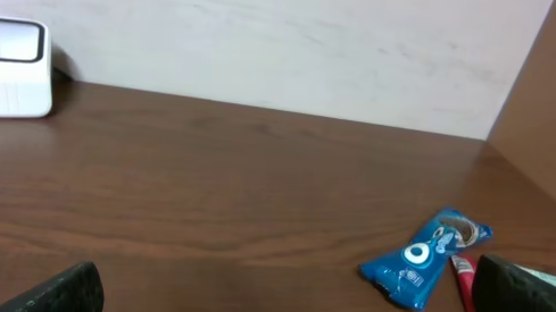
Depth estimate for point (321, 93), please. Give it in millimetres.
619
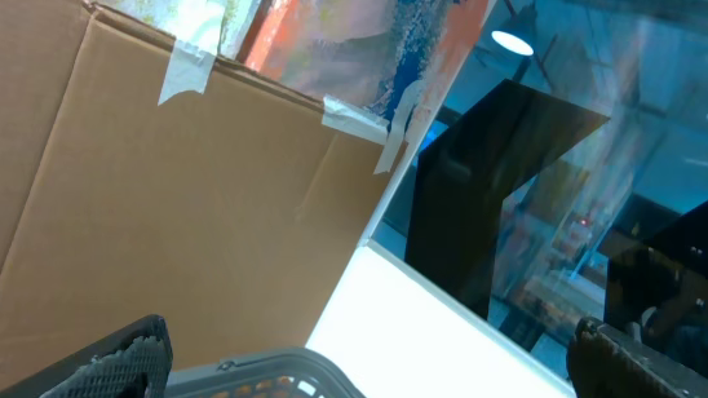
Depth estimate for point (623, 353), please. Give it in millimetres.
75
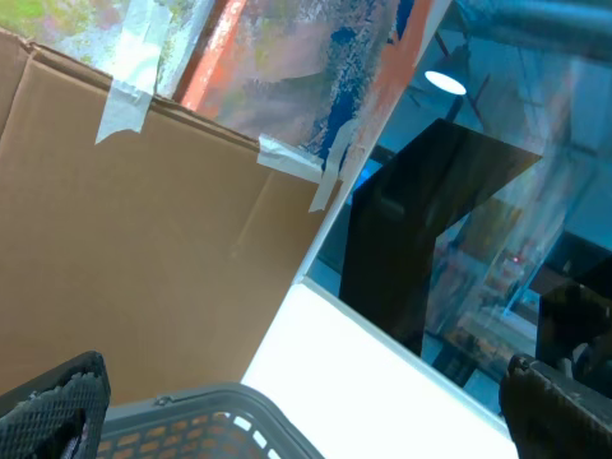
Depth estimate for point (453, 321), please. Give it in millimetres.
760
